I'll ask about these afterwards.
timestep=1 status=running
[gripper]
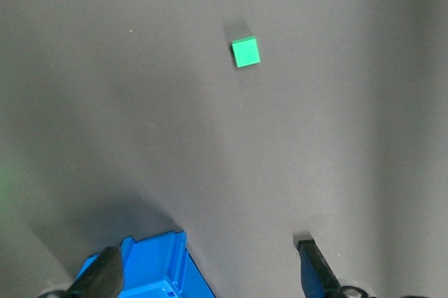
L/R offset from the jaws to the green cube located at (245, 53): 1.2 inches to the right.
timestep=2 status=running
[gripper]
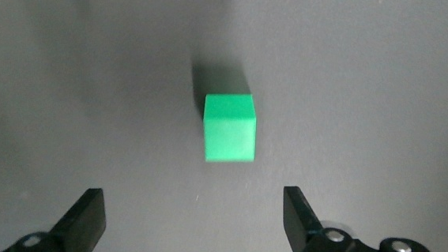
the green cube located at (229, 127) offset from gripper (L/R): 0.8 inches to the right.
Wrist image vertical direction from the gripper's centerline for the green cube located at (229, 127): Up.
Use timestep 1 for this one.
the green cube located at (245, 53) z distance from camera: 18.9 inches.
